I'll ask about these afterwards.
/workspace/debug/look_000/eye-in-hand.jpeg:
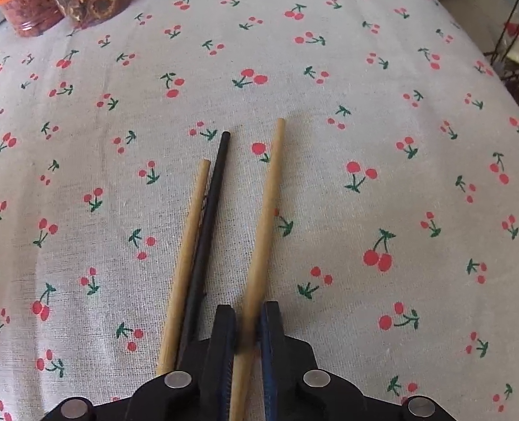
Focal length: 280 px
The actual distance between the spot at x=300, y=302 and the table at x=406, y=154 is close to 8.4 cm.
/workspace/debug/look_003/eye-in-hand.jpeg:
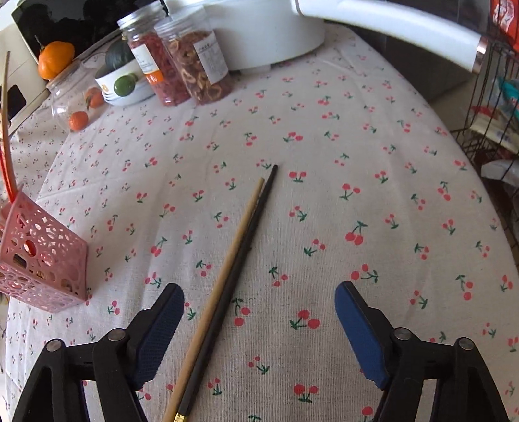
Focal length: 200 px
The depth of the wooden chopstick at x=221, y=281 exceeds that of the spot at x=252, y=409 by 4.4 cm.
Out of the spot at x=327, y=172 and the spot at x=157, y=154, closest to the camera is the spot at x=327, y=172.
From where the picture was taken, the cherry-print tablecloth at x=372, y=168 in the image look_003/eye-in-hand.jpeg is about 17.2 cm away.
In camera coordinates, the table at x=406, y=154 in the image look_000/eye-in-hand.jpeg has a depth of 14.5 cm.
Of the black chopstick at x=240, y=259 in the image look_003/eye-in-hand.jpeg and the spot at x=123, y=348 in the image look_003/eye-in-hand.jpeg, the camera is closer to the spot at x=123, y=348 in the image look_003/eye-in-hand.jpeg.
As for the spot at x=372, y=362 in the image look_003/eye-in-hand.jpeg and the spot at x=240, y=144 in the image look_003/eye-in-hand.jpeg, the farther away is the spot at x=240, y=144 in the image look_003/eye-in-hand.jpeg.
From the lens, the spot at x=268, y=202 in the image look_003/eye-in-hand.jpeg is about 17.8 cm away.
